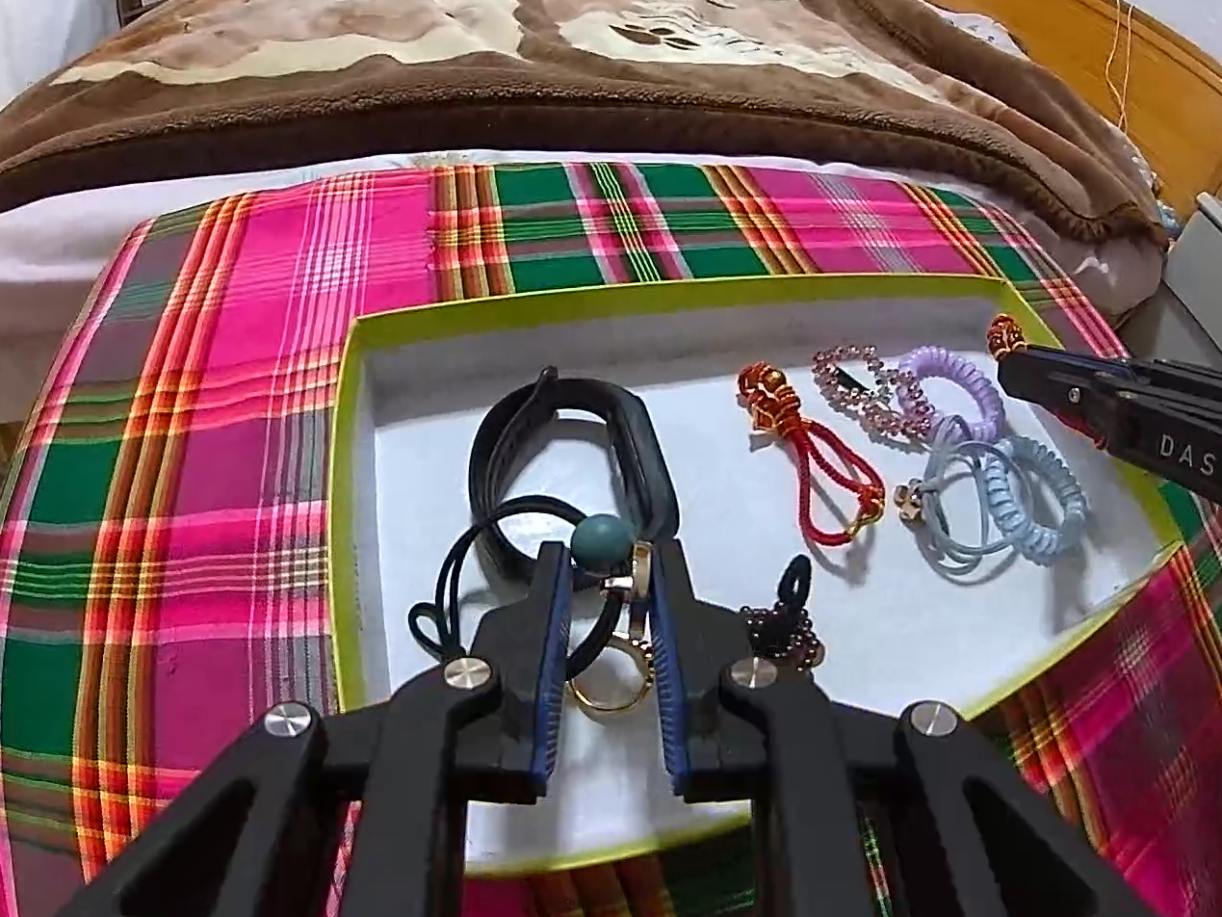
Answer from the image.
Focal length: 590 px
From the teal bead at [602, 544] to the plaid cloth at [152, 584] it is 5.4 inches.
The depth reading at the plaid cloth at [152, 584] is 5.3 inches.
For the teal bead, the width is 0.5 inches.
